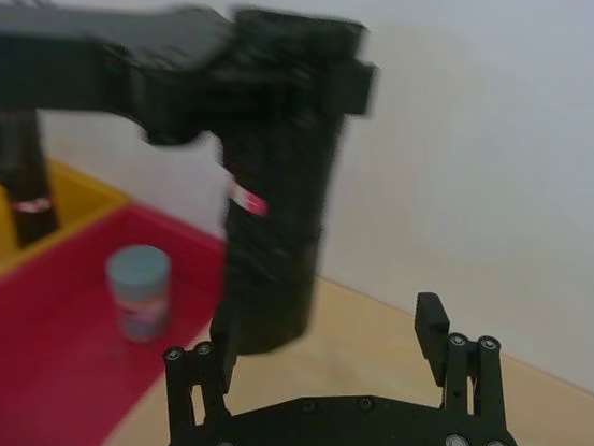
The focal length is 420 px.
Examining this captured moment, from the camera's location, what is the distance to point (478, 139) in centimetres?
28.3

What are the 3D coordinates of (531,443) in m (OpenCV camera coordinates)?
(0.182, 0.171, 0.324)

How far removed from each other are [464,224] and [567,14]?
148 millimetres

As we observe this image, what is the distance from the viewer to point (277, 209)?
0.174 meters

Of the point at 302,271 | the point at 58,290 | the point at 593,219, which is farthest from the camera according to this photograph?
the point at 58,290

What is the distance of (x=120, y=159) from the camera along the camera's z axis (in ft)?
1.473

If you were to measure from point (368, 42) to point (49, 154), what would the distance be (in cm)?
40.8

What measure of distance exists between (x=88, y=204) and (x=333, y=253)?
28.6 centimetres

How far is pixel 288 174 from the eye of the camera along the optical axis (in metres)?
0.164

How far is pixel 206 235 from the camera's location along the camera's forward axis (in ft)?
1.433

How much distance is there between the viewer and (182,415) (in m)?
0.128

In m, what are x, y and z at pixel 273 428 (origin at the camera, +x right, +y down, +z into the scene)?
(-0.006, 0.051, 0.107)

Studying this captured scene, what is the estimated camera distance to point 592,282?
0.296 m

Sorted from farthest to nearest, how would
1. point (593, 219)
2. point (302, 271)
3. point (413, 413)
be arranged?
point (593, 219) > point (302, 271) > point (413, 413)

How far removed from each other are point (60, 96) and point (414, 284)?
30.1 centimetres

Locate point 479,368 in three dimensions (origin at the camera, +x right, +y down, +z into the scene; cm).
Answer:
(6.2, 4.9, 14.2)

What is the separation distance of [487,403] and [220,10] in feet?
1.015

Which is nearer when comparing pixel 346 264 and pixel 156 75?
pixel 156 75

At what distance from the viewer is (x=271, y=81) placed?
0.133 m

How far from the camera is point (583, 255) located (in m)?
0.289

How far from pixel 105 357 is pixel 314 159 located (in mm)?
314

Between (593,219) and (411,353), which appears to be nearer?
(593,219)

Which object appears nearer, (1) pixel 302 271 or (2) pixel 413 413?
(2) pixel 413 413
